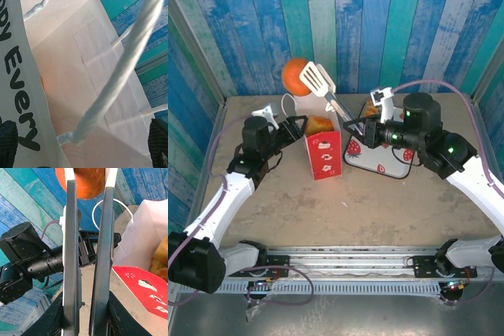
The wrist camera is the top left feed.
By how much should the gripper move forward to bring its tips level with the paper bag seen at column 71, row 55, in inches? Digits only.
6.4
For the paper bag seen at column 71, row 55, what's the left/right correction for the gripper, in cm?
1.6 to the left
